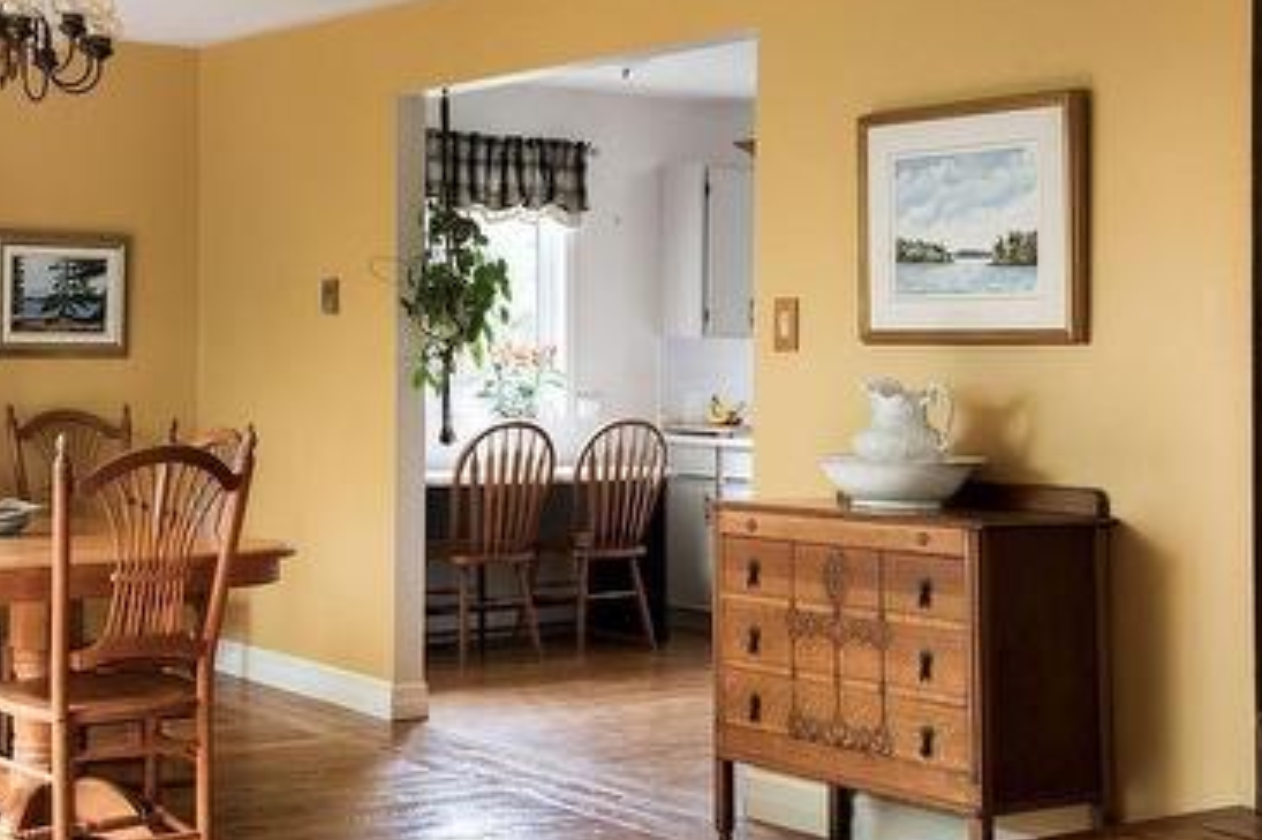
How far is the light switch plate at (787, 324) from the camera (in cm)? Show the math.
Edge pixels: (785, 296), (785, 353)
True span ≈ 14.4 cm
Span in the image = 353 − 296 = 57 px
Focal length ≈ 2210 px
Distance from the camera = focal length × true span ÷ span in the image = 2210 × 14.4 ÷ 57 = 558.3 cm
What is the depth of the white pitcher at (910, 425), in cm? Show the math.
Edge pixels: (853, 440), (954, 440)
True span ≈ 22.0 cm
Span in the image = 954 − 853 = 101 px
Distance from the camera = focal length × true span ÷ span in the image = 2210 × 22.0 ÷ 101 = 481.4 cm
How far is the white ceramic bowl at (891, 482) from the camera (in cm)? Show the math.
Edge pixels: (822, 466), (979, 468)
True span ≈ 34.1 cm
Span in the image = √((979 − 822)² + (468 − 466)²) = 157 px
Distance from the camera = focal length × true span ÷ span in the image = 2210 × 34.1 ÷ 157 = 480.0 cm
